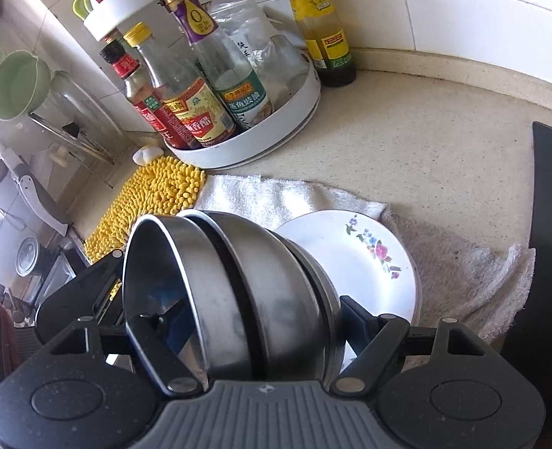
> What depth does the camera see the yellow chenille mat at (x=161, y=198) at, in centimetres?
about 45.3 centimetres
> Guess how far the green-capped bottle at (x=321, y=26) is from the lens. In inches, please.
about 13.9 inches
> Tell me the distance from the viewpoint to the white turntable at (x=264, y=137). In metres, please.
about 0.391 metres
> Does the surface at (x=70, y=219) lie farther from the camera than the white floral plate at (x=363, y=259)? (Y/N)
Y
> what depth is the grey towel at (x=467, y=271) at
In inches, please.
about 8.9 inches
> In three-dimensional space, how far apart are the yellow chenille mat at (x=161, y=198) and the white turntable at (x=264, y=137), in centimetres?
about 20.4 centimetres
